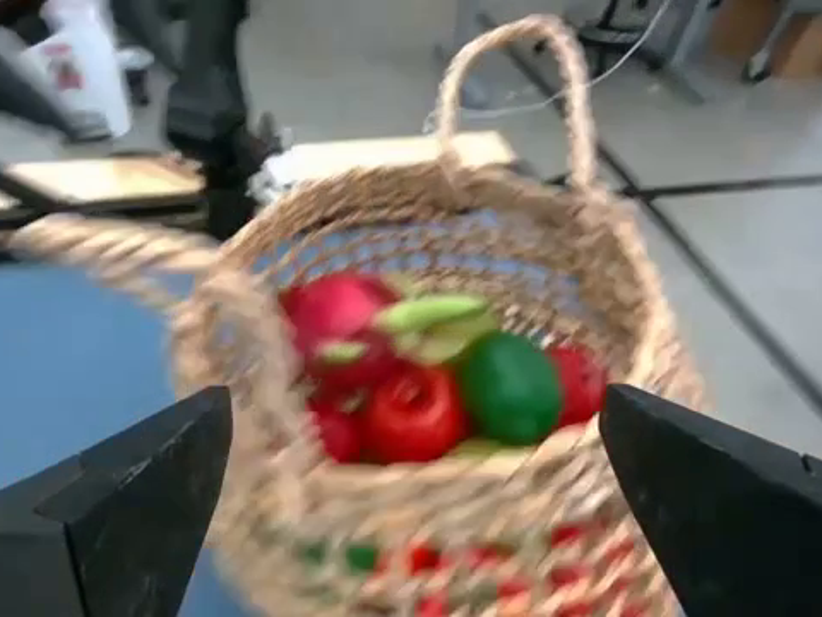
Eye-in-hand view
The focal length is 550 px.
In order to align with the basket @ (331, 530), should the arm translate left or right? Left
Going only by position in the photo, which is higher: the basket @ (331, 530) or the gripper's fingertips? The gripper's fingertips
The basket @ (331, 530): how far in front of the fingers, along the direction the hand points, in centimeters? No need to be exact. Approximately 7 centimeters
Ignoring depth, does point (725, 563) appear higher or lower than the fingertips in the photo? Lower
